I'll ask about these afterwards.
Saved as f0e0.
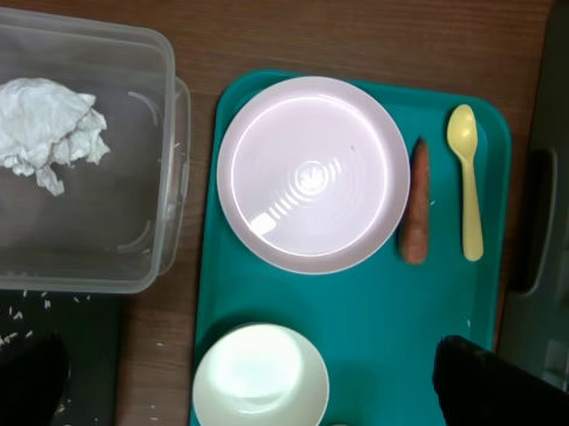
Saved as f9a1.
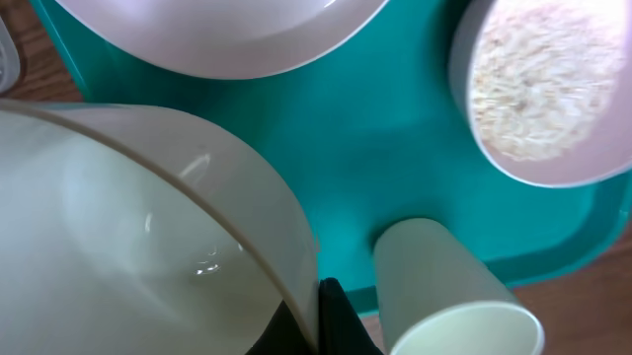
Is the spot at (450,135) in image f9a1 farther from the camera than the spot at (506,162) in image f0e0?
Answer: no
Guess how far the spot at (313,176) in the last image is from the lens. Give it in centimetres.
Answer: ~20 cm
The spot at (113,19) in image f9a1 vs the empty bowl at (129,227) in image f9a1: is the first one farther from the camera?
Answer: yes
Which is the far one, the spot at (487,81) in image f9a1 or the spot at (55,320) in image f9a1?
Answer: the spot at (487,81) in image f9a1
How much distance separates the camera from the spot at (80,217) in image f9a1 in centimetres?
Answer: ~11 cm
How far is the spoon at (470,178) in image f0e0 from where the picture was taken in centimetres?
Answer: ~41 cm
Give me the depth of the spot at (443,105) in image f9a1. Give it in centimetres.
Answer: ~19 cm
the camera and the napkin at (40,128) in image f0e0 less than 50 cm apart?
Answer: yes
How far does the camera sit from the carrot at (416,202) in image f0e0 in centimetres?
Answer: ~39 cm
